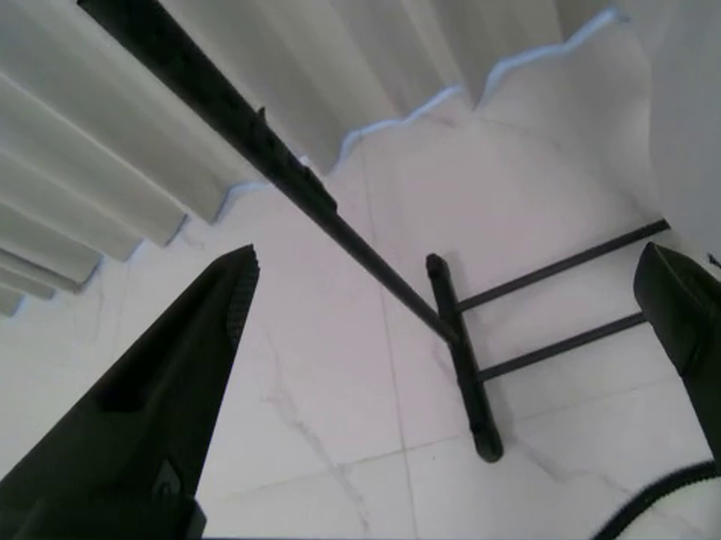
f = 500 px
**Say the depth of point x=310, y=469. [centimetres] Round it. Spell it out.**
ninety-four centimetres

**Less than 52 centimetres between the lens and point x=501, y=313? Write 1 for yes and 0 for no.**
0

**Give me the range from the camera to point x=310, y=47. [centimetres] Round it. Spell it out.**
one hundred twelve centimetres

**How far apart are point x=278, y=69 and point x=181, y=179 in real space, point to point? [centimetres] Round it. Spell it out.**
forty-two centimetres

